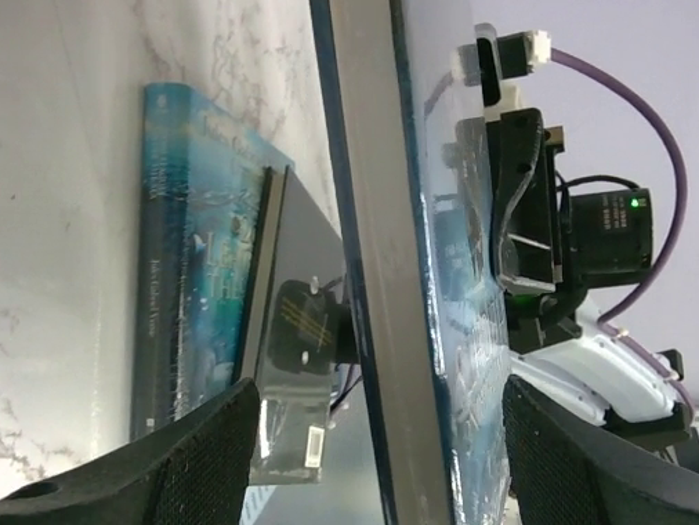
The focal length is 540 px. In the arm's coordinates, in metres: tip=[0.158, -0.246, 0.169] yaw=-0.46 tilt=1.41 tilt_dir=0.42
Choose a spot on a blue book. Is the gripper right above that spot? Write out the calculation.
Blue book: pixel (203, 162)
Spot straight below the gripper: left of the picture
Gap right in the picture: about 0.129 m
Gap up in the picture: about 0.105 m
Picture right, in the arm's axes = (cos(yaw), sin(yaw)) = (cos(-0.46), sin(-0.46)) = (0.896, -0.444)
Picture up, in the arm's axes = (-sin(yaw), cos(yaw)) = (0.444, 0.896)
Move = gap right * picture right + gap up * picture up = 0.129 * (0.896, -0.444) + 0.105 * (0.444, 0.896) = (0.162, 0.037) m
New position = tip + move = (0.158, -0.246) + (0.162, 0.037) = (0.320, -0.209) m
Distance to move = sqrt(0.162^2 + 0.037^2) = 0.166 m
Lined up (within 0.02 m)? 0.166 >= 0.02, so no
